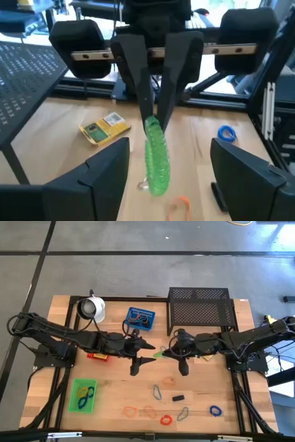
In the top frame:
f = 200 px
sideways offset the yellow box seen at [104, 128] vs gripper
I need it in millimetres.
left 127
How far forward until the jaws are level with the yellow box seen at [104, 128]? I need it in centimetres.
35
